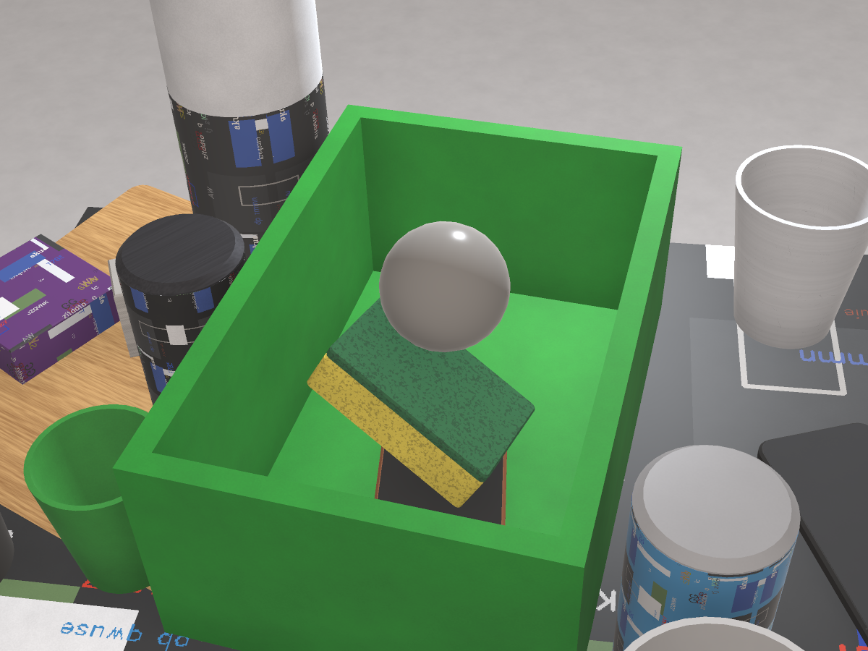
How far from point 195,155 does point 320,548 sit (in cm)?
27.0

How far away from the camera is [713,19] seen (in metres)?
2.754

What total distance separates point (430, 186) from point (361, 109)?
0.062 metres

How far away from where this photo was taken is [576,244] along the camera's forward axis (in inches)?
27.87

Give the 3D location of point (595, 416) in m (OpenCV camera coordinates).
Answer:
(0.070, 0.039, 0.503)

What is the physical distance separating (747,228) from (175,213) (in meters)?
0.400

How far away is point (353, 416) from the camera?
593 mm

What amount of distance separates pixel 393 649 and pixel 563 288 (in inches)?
11.39

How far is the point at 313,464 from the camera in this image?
2.109 feet

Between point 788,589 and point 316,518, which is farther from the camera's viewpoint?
point 788,589

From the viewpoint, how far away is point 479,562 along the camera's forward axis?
46.0 centimetres

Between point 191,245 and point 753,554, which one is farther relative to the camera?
point 191,245

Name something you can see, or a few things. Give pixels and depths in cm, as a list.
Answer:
- can (705, 541): 44.8 cm
- ball (444, 286): 56.2 cm

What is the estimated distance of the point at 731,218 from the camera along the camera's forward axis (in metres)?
2.168

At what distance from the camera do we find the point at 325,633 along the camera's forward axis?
1.729 ft

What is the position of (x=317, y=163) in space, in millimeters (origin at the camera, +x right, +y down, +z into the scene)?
(-66, -91, 656)

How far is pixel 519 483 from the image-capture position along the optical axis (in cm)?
62.8
